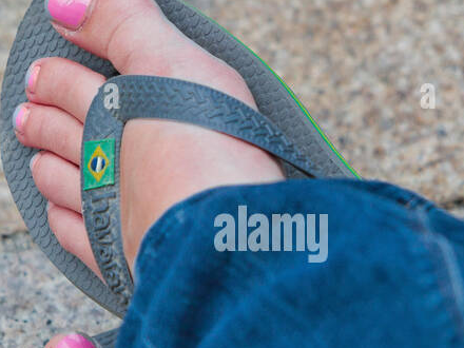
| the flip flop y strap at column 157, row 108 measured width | 6.9cm |
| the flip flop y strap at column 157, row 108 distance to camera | 37.1cm |
